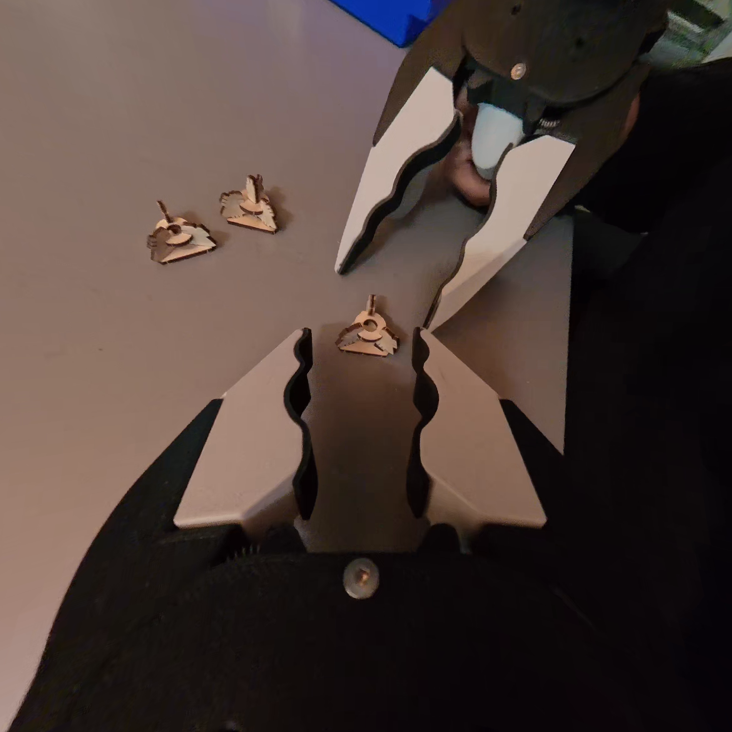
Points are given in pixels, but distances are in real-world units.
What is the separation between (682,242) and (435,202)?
5.85 inches

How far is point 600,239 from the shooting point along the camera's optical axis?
12.72 inches

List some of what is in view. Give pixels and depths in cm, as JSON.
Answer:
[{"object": "small triangular wooden assembly", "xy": [369, 332], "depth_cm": 16.2}, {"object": "grey table", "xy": [117, 377], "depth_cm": 14.1}, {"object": "blue bin", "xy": [381, 17], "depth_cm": 27.6}]

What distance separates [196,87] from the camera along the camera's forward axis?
0.214 m

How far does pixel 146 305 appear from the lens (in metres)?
0.156

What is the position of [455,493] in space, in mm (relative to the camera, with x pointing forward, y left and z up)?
(67, -19, -28)

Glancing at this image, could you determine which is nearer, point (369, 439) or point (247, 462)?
point (247, 462)

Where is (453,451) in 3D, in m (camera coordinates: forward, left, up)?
(0.077, -0.022, -0.021)

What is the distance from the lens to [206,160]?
19.5 cm

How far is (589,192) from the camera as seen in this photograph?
0.774ft

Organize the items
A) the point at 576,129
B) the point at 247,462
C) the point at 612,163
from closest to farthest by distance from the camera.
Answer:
the point at 247,462 → the point at 576,129 → the point at 612,163

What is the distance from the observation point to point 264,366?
0.365 feet

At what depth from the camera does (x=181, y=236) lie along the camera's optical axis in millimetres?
161

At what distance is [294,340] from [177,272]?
0.305ft

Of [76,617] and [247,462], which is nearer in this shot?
[76,617]

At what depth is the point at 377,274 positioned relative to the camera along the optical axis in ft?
0.636

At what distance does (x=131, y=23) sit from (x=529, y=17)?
0.271 metres

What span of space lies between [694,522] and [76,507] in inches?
10.41
